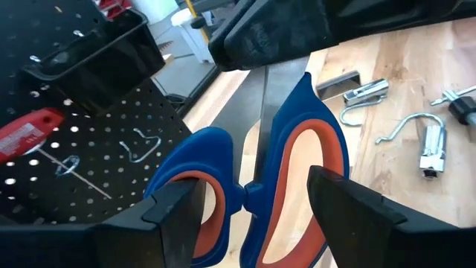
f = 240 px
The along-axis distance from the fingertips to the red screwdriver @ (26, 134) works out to 10.1 centimetres.
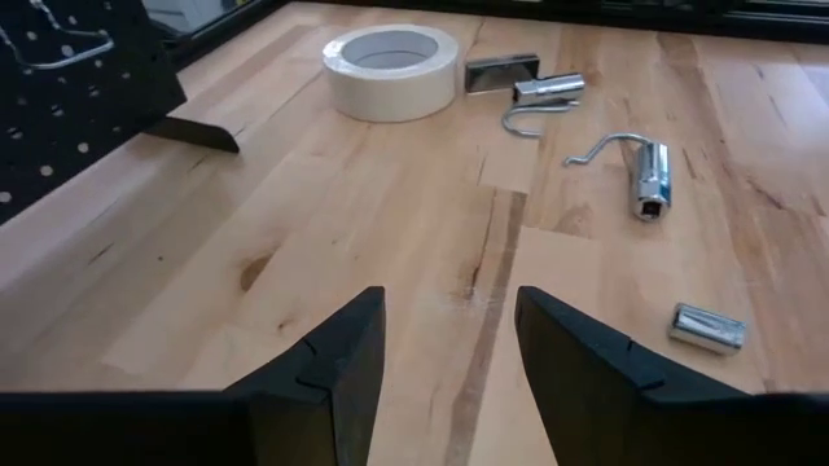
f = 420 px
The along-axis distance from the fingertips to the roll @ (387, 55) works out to 32.9 centimetres.
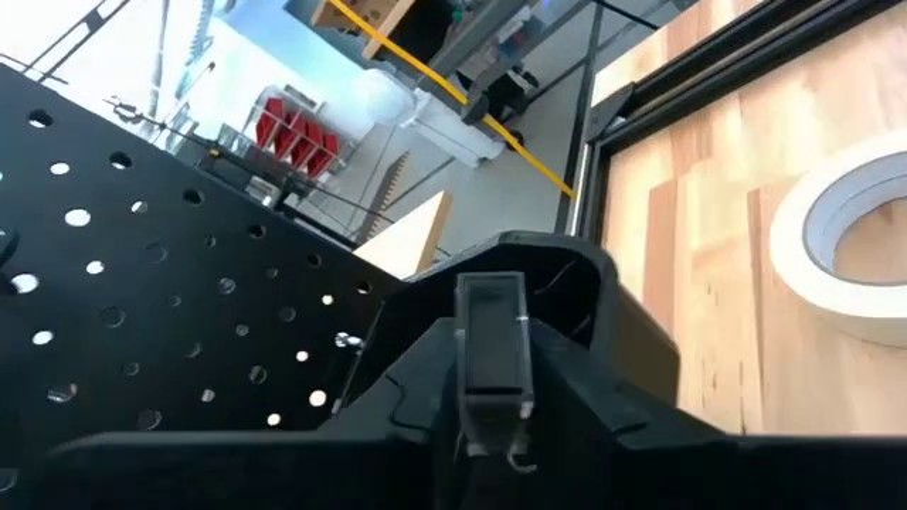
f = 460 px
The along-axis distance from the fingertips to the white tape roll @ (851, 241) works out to 16.8 centimetres.
